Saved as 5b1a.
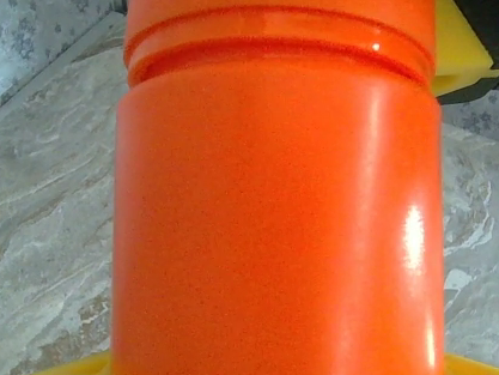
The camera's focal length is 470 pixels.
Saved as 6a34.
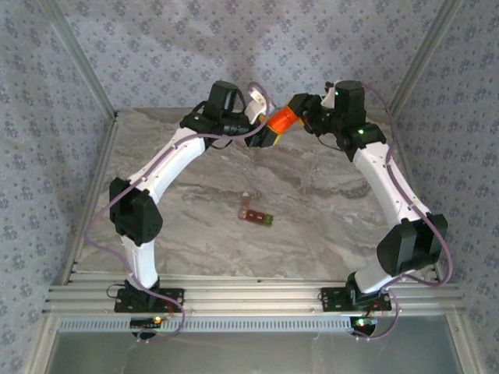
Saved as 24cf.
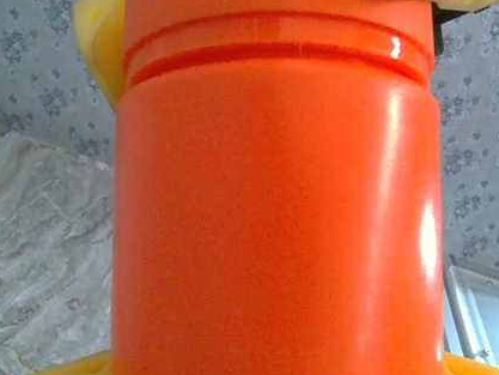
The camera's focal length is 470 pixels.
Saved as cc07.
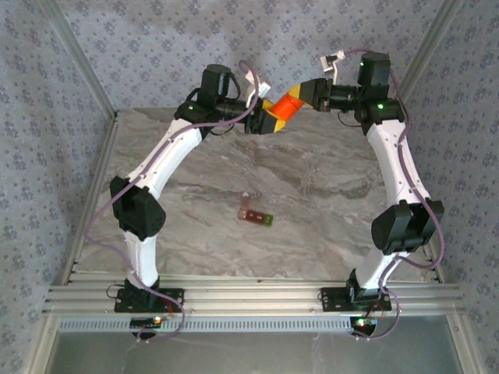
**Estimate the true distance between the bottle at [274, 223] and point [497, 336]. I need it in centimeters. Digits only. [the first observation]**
44.5

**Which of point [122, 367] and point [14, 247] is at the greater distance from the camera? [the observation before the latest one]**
point [14, 247]

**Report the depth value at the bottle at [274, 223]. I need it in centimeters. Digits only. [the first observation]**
5.3

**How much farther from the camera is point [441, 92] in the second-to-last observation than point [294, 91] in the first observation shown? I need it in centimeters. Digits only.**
56.6

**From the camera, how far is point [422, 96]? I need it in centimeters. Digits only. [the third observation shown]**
6.2

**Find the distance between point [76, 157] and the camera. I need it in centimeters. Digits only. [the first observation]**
49.2

